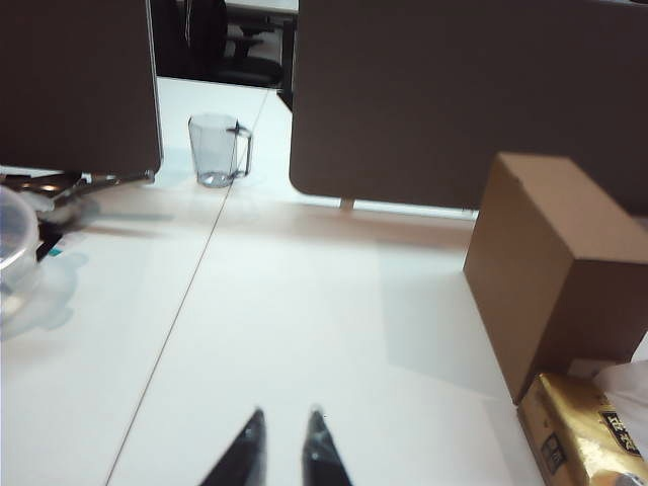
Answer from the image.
Guess how far the surface at (x=13, y=415) is from the lens. No need to be exact.
38 centimetres
For the surface at (x=3, y=142) and the surface at (x=544, y=450), how much farther from the camera is the first? No need to be exact.
29 centimetres
How far from the surface at (x=13, y=415) is the surface at (x=549, y=213)? No need to be exact.
50 centimetres
